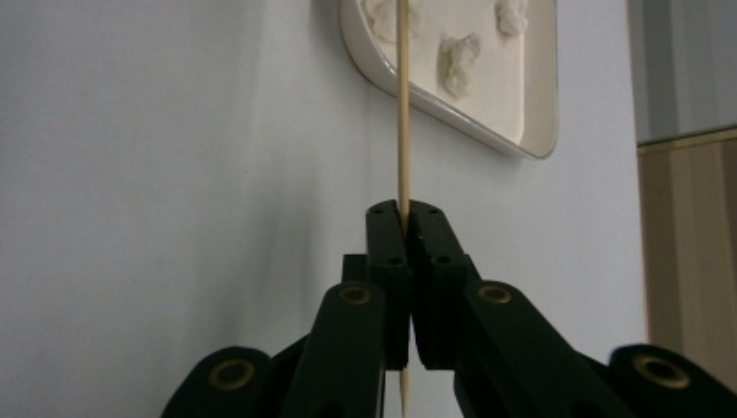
Weighing the surface at (693, 25) against the white tray located at (515, 93) for camera distance, the nearer is the white tray located at (515, 93).
Measured point to point, the surface at (693, 25) and the white tray located at (515, 93) are 133.8 cm apart.
Measured from the camera, the surface at (142, 159) is 9.5 cm away.
In the depth comparison of the surface at (322, 139) and the surface at (160, 223), the closer one is the surface at (160, 223).
The depth of the surface at (274, 221) is 11.7 cm.
The surface at (242, 200) sits 11.1 cm from the camera.
The distance separating the surface at (489, 64) and the surface at (274, 221) is roughly 15.2 cm.
From the lens, the surface at (489, 64) is about 20.6 cm away.
